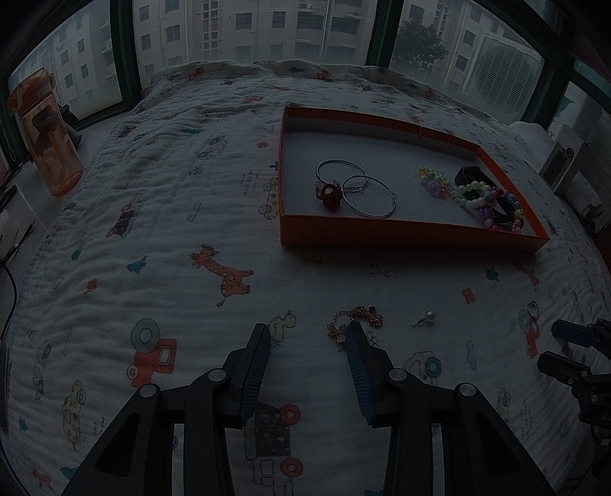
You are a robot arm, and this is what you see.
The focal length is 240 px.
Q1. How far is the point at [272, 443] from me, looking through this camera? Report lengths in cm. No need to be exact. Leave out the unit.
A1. 9

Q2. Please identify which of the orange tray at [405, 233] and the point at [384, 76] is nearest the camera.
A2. orange tray at [405, 233]

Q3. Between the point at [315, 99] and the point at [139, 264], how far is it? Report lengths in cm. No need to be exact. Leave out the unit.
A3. 36

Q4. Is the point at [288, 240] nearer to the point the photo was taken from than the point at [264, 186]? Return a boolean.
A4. true

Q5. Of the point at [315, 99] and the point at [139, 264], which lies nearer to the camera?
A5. point at [139, 264]

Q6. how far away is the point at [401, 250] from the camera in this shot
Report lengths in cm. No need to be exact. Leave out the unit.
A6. 17

